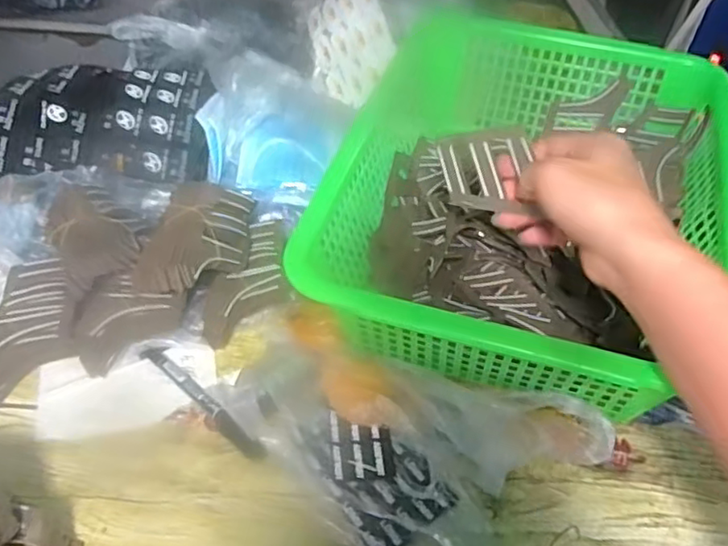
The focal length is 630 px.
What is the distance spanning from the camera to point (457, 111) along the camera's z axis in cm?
64.2

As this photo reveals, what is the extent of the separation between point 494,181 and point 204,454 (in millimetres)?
275

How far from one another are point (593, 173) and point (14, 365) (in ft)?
1.311

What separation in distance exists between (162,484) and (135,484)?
0.059 feet

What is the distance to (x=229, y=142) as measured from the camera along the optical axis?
56.2 cm

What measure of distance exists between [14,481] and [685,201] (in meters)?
0.528

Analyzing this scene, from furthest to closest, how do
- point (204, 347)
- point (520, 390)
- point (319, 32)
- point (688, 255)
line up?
point (319, 32) → point (204, 347) → point (520, 390) → point (688, 255)

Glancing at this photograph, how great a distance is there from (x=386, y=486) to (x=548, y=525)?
11.3cm

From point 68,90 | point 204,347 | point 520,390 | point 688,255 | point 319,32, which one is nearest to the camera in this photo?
point 688,255

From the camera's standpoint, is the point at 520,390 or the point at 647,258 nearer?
the point at 647,258

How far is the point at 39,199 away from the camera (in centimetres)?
52.9

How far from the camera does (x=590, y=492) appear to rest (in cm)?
44.7

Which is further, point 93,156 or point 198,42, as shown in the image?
point 198,42

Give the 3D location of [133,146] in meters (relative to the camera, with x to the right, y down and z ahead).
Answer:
(-0.200, -0.109, 0.548)

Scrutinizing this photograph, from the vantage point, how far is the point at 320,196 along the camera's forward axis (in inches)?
17.43

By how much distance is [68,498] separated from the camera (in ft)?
1.374

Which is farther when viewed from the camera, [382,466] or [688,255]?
[382,466]

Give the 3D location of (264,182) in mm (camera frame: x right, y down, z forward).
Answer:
(-85, -77, 541)

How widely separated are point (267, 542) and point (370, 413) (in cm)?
10.6

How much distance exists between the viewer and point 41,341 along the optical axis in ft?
1.480

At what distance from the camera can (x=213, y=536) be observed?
16.19 inches

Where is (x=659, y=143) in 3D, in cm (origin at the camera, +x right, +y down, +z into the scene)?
(24.2, -10.6, 51.8)

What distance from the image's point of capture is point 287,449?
44.6 centimetres
